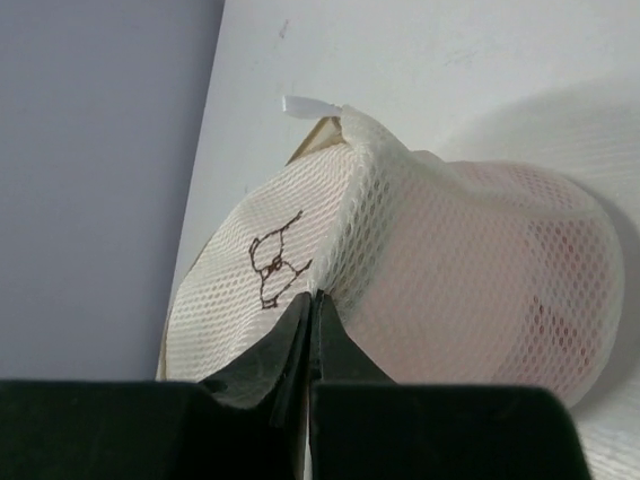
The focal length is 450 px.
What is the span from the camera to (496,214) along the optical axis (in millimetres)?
197

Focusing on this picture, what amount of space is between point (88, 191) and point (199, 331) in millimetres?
586

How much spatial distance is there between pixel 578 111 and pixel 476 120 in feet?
0.231

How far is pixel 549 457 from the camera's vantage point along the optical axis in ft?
0.097

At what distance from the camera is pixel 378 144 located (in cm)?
17.0

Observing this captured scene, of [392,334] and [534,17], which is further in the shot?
[534,17]

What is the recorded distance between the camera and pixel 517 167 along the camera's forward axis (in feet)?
0.875

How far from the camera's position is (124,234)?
0.749m

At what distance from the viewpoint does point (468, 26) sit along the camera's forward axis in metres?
0.332

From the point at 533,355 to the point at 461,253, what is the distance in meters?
0.061

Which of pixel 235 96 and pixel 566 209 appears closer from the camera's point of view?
pixel 566 209

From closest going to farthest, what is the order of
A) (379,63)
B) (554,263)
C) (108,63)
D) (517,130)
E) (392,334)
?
(392,334) < (554,263) < (517,130) < (379,63) < (108,63)

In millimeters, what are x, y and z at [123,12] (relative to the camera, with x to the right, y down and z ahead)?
(-330, -381, 753)

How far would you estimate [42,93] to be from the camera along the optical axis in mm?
683

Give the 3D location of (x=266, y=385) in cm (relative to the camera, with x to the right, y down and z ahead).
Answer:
(-0.9, 2.4, 7.4)

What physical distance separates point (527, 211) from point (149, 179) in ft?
2.285

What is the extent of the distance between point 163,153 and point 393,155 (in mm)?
698

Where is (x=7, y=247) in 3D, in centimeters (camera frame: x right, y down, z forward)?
(-46.0, 1.2, 65.6)

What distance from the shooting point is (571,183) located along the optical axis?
242 millimetres

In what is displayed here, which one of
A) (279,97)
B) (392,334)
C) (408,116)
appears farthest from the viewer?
(279,97)

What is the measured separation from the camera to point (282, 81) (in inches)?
22.16

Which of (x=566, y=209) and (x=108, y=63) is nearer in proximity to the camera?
(x=566, y=209)

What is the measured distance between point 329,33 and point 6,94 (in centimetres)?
49.8
